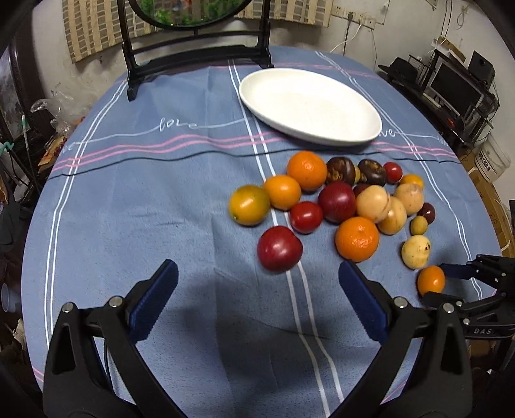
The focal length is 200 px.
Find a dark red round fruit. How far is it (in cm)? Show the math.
Position in the image: (279, 250)
Edge pixels: (262, 234), (294, 265)
Size in the image = √((294 − 262)² + (265 − 234)²) = 45 px
Real size ≈ 3.7 cm
Depth = focal length × real size / size in the image = 200 × 3.7 / 45 = 16.4 cm
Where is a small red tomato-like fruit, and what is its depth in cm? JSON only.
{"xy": [394, 171], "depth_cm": 22.5}
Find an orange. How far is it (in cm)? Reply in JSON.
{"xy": [356, 238], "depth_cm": 16.1}
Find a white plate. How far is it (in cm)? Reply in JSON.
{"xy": [310, 106], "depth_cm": 31.5}
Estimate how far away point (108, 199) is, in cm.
19.4
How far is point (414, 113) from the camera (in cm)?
37.1
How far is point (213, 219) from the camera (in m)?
0.194
